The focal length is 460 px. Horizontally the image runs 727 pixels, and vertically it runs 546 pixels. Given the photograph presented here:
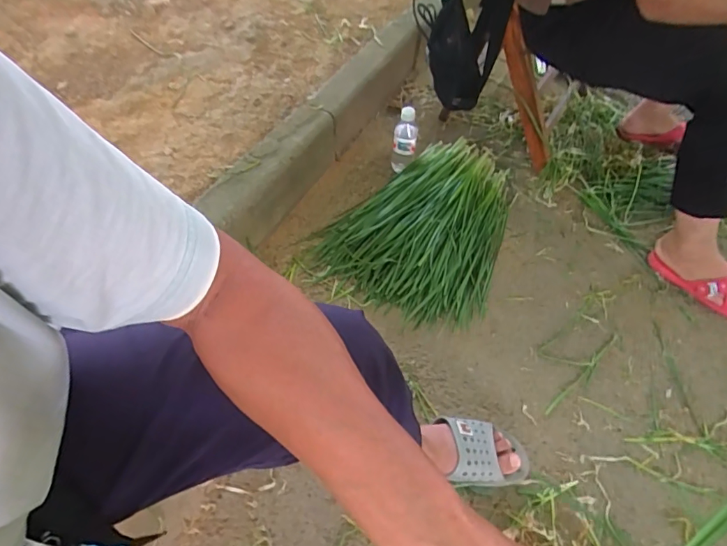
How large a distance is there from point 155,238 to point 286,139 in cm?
81.4

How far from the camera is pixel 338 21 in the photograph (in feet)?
4.76

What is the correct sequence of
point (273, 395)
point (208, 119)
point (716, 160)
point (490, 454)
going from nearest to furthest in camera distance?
point (273, 395) < point (490, 454) < point (716, 160) < point (208, 119)

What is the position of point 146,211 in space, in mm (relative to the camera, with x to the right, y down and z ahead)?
(-125, -35, 266)

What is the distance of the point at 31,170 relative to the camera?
0.21 metres

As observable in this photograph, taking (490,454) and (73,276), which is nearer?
(73,276)

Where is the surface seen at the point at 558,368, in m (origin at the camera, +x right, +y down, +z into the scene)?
(0.374, 0.183, 0.887)

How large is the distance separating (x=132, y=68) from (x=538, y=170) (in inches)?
42.75

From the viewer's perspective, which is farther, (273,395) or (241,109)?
(241,109)

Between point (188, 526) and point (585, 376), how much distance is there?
73.6 centimetres

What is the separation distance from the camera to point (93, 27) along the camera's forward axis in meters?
1.32

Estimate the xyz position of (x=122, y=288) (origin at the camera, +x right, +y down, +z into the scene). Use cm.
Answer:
(-13.7, 0.9, 26.2)

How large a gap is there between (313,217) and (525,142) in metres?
0.61

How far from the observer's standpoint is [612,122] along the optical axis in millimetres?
1274

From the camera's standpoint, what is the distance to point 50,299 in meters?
0.24

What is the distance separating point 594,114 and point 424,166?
57.8cm

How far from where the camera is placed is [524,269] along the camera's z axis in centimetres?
105.1

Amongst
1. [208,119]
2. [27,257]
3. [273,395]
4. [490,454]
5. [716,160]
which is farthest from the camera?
[208,119]

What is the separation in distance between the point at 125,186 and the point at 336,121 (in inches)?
37.31

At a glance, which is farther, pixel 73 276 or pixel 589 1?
pixel 589 1

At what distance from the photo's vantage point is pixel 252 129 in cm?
110.2

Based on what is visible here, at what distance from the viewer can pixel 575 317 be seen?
3.120 feet

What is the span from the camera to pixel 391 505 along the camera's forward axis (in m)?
0.26
